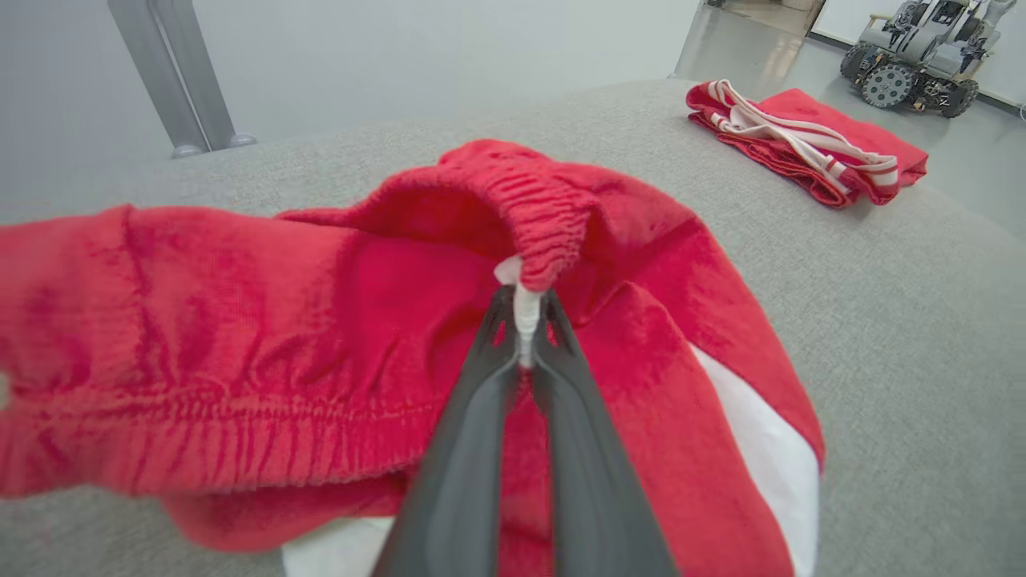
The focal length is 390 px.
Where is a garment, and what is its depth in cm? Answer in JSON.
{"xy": [835, 153], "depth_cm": 29.7}
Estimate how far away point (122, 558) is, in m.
0.098
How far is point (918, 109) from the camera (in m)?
2.076
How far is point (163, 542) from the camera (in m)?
0.102
